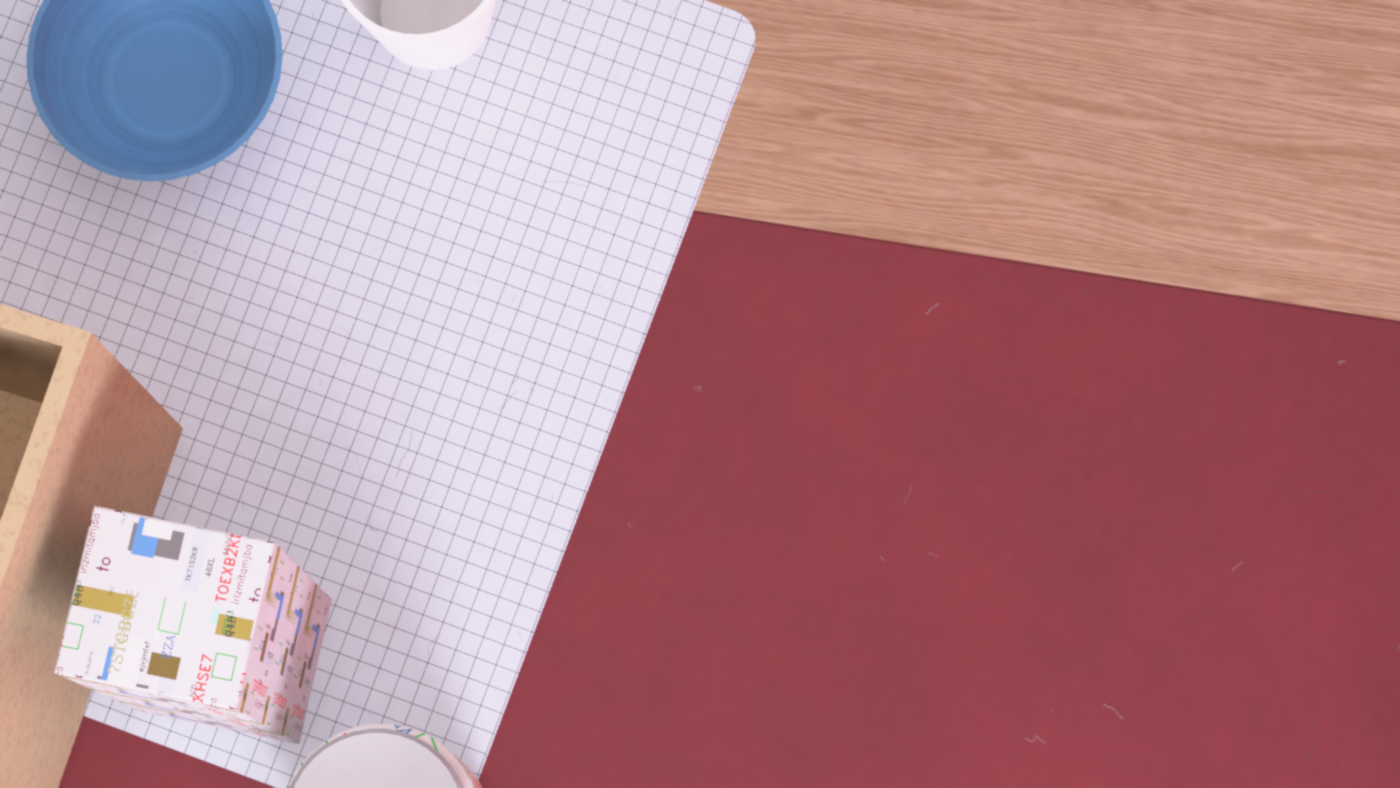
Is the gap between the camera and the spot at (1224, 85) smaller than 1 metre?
No.

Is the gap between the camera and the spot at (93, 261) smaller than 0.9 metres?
No.

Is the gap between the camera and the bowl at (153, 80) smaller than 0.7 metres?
No.

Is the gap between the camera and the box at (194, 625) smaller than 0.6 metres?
No.

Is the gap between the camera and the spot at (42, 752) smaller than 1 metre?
No.

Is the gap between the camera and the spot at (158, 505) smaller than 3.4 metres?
Yes.

